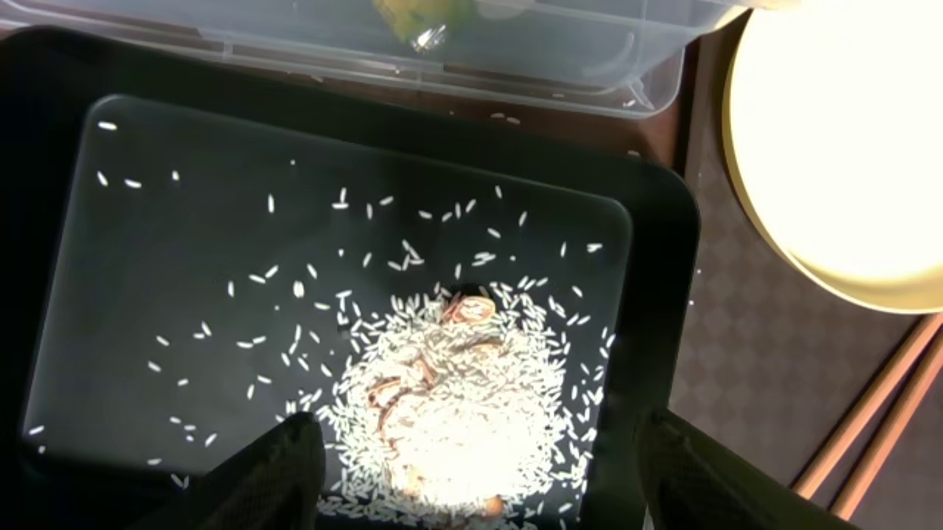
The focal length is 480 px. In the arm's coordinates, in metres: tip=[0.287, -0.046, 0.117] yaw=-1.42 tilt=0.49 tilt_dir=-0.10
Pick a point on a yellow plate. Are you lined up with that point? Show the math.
Yellow plate: at (833, 109)
Going straight down, the gripper lands at: (436, 346)
Gap right in the image ≈ 0.198 m
Gap up in the image ≈ 0.119 m
Image right, in the arm's axes = (cos(yaw), sin(yaw)) = (cos(-1.42), sin(-1.42)) = (0.150, -0.989)
Image up, in the arm's axes = (-sin(yaw), cos(yaw)) = (0.989, 0.150)
Move = gap right * image right + gap up * image up = 0.198 * (0.150, -0.989) + 0.119 * (0.989, 0.150) = (0.147, -0.178) m
New position = tip + move = (0.287, -0.046) + (0.147, -0.178) = (0.434, -0.224) m
Length of the move = sqrt(0.147^2 + (-0.178)^2) = 0.231 m
Lined up (within 0.02 m)? 0.231 >= 0.02, so no
